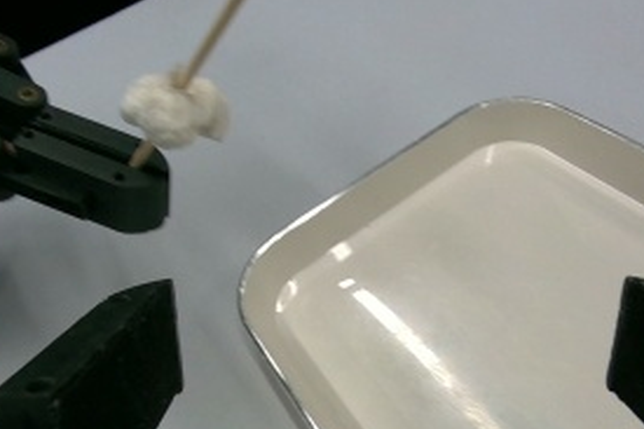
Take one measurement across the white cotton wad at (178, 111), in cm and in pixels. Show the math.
Real size ≈ 2.5 cm
Opposite edges: (122, 111), (228, 111)
Apparent size = 228 - 122 = 106 px
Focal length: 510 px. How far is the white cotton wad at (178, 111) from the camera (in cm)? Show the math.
Depth = focal length · real size / apparent size = 510 · 2.5 / 106 = 12.0 cm
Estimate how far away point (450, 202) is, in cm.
20.9
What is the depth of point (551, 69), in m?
0.249
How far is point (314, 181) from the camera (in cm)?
23.9
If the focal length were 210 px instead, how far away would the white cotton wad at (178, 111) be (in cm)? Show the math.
Depth = focal length · real size / apparent size = 210 · 2.5 / 106 = 5.0 cm
